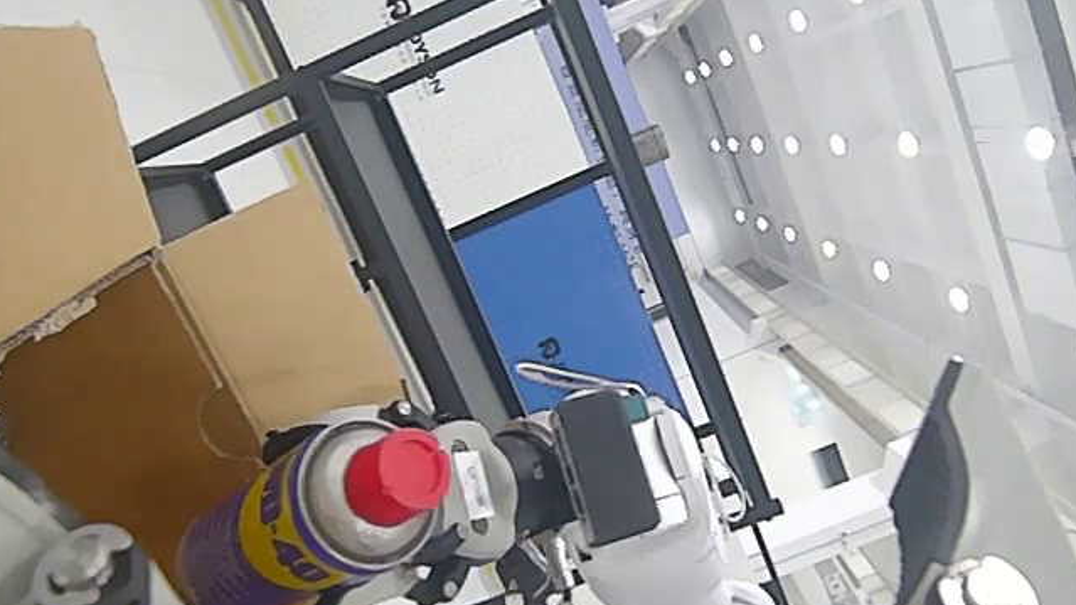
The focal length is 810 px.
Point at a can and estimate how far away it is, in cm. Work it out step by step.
Pixel: (349, 503)
Endpoints: (289, 450), (339, 584)
Size in pixels = √((339 − 289)² + (584 − 450)²) = 143 px
Physical size ≈ 5.8 cm
Distance from the camera = focal length × physical size / size in pixels = 810 × 5.8 / 143 = 32.9 cm
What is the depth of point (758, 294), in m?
6.406
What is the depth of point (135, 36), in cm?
224.0
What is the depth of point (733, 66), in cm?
619.4
